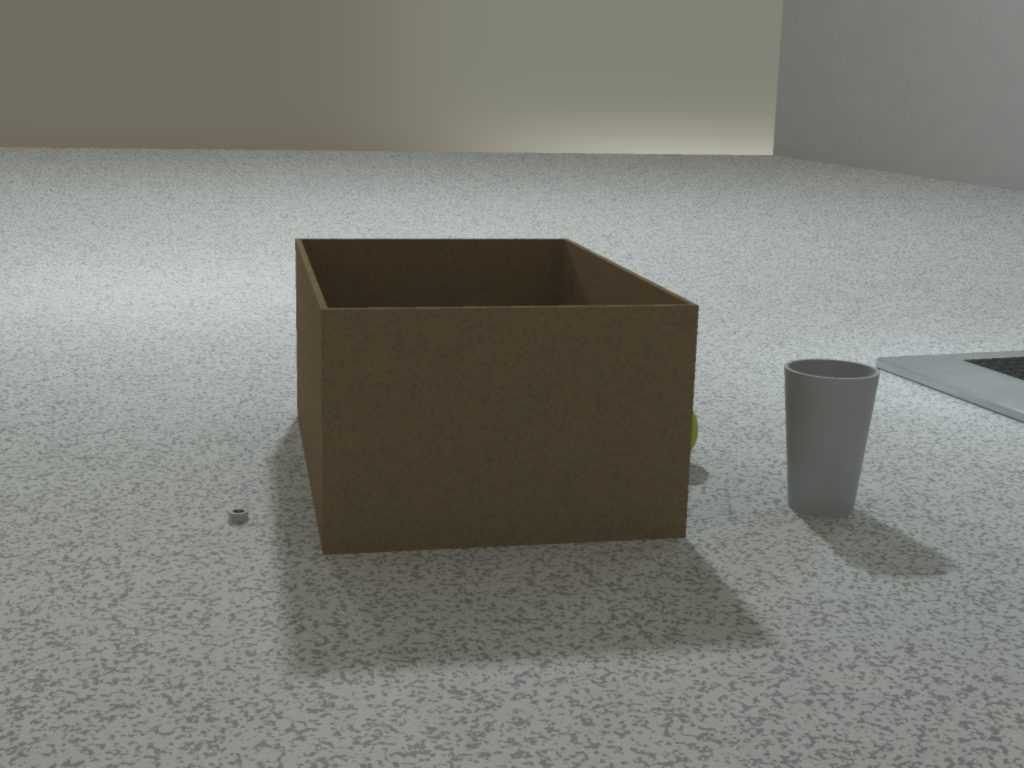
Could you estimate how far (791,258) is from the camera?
2.49m

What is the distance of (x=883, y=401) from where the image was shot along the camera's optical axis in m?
1.38

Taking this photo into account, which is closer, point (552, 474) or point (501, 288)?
point (552, 474)

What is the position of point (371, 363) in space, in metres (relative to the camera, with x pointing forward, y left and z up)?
(0.882, 0.093, 0.014)

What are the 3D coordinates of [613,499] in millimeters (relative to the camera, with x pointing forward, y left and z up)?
(939, -72, -82)

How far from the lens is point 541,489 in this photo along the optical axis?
0.93m

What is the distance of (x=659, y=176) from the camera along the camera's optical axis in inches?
176.82

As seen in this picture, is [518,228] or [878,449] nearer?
[878,449]

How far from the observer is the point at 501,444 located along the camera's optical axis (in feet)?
3.00

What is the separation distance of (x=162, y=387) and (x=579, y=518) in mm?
599

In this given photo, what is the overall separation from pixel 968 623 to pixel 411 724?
14.30 inches

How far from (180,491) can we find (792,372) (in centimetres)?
47.9

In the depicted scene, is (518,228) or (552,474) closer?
(552,474)

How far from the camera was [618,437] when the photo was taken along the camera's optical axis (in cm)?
92.9

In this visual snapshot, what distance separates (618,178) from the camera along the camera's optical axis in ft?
14.29

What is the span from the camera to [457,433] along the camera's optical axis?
905 mm

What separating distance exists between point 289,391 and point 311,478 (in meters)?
0.34
